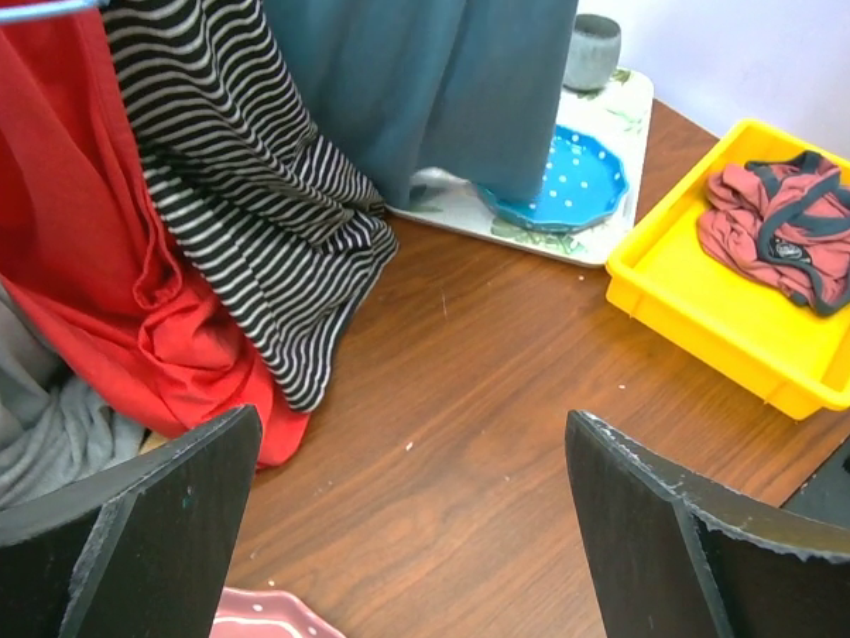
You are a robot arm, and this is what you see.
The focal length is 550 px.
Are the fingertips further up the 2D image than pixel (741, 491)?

Yes.

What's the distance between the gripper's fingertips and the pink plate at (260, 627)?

About 13 in.

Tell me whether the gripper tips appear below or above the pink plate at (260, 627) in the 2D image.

Above.

